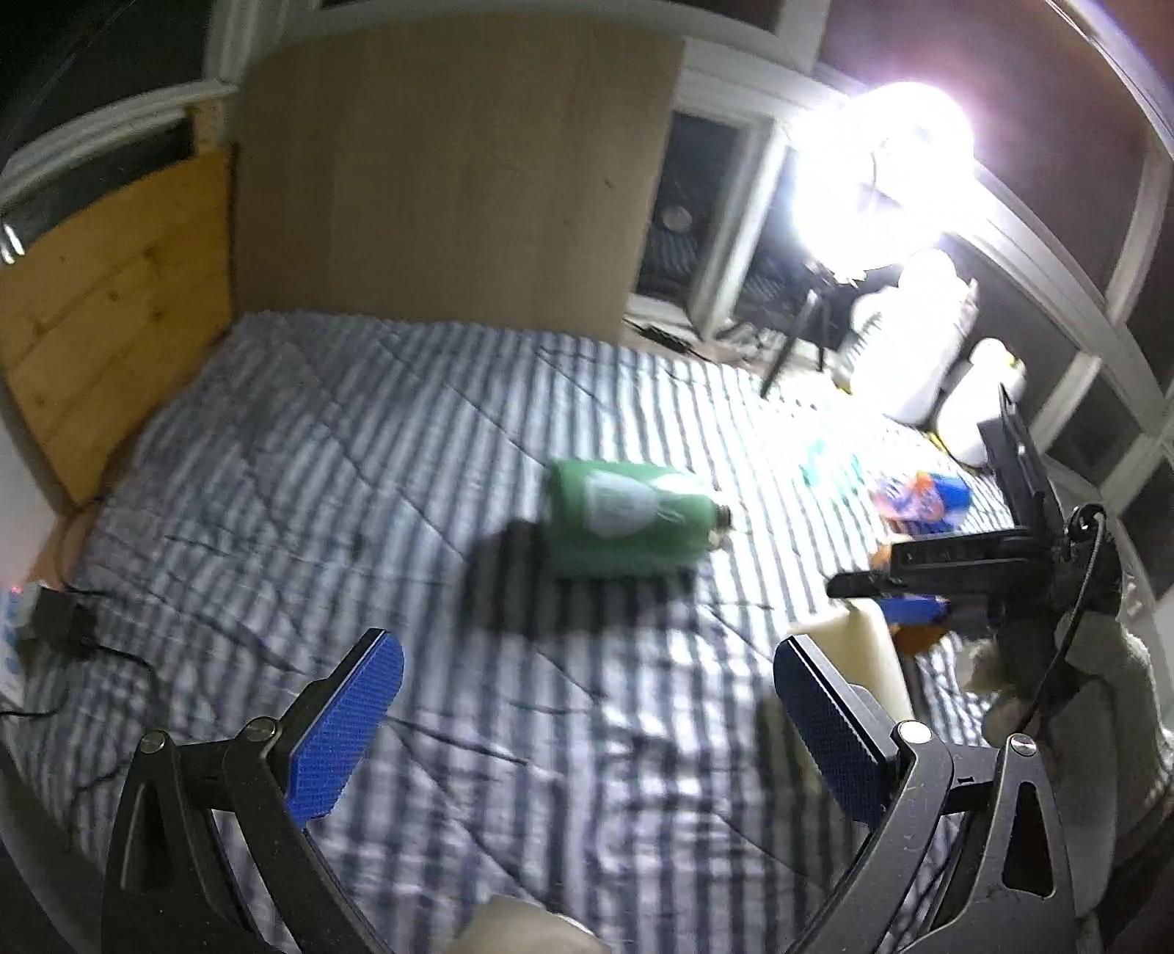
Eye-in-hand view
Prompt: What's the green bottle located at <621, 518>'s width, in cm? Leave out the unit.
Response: 7.1

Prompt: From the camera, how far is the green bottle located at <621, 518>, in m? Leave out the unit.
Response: 0.264

